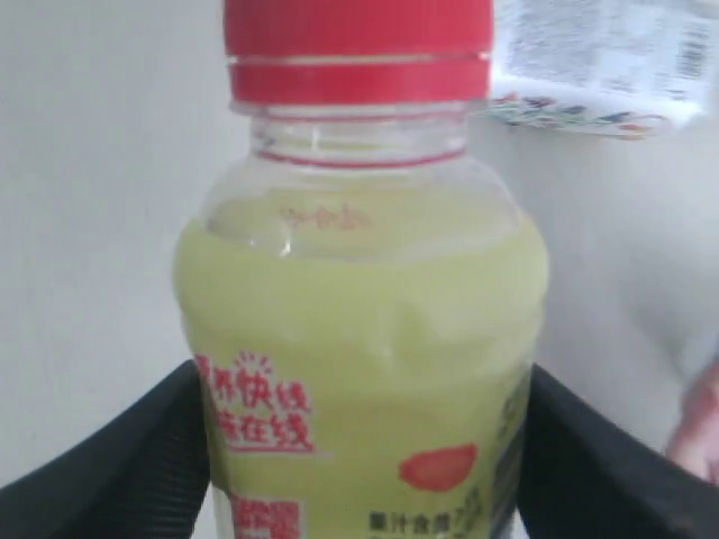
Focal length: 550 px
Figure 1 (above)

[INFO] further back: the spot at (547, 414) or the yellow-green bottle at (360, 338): The spot at (547, 414)
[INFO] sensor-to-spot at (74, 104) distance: 26.3 cm
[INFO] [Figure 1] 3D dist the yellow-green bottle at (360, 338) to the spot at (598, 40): 22.8 cm
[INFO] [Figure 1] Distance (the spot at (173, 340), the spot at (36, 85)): 13.6 cm
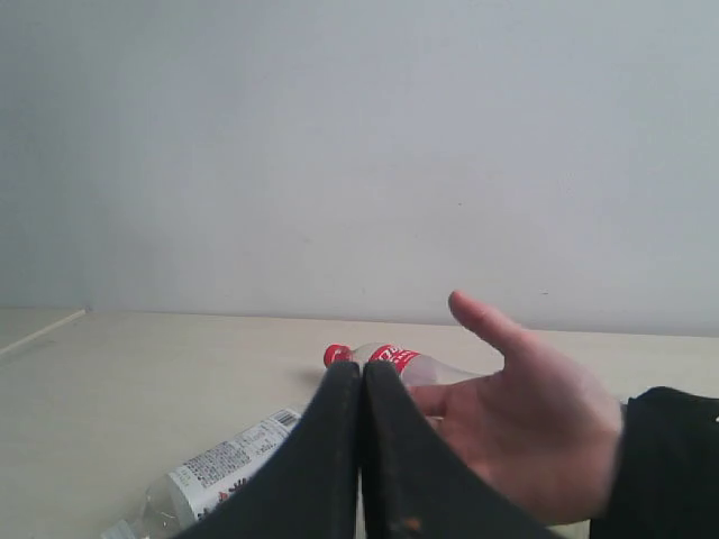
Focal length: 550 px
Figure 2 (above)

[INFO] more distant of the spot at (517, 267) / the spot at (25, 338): The spot at (25, 338)
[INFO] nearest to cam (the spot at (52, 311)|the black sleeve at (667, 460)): The black sleeve at (667, 460)
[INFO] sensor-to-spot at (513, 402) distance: 27.5 cm
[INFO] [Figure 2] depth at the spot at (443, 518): 6.4 cm
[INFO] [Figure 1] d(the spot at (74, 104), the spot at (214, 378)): 23.0 cm
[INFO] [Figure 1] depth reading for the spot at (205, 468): 11.1 cm
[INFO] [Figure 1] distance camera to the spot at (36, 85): 25.9 cm
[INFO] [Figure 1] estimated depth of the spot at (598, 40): 24.6 cm
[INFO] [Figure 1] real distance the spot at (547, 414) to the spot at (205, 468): 6.7 cm
